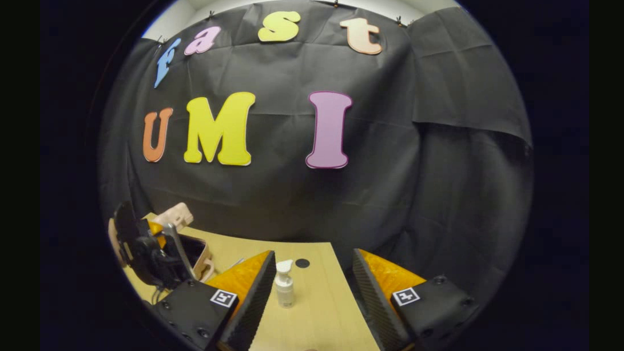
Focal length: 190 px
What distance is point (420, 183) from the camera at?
83.7 cm

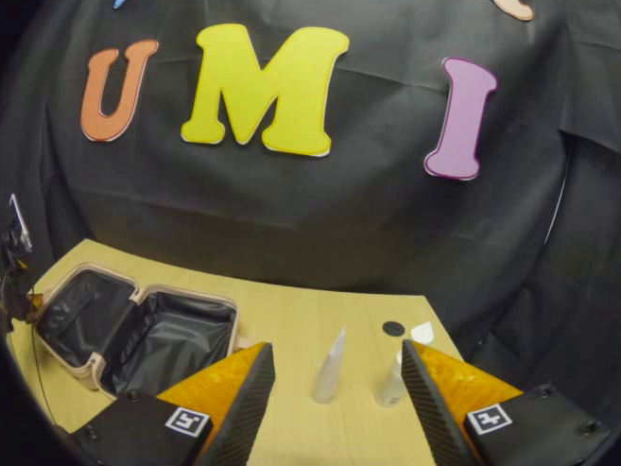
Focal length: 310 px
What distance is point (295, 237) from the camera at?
74.7 cm

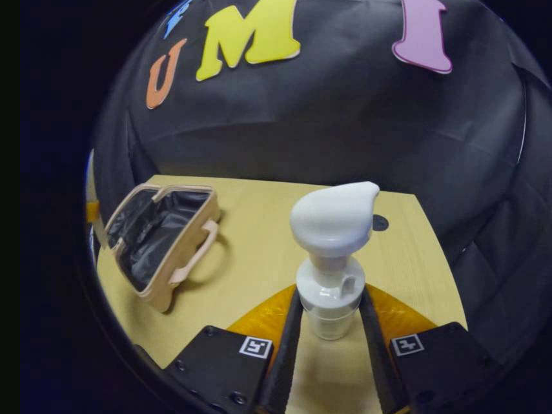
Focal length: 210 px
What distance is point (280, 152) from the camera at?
59.2 cm

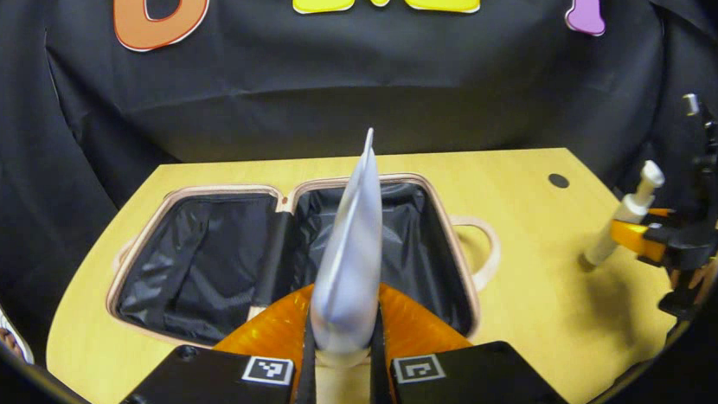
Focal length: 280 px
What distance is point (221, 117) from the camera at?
49.9 cm

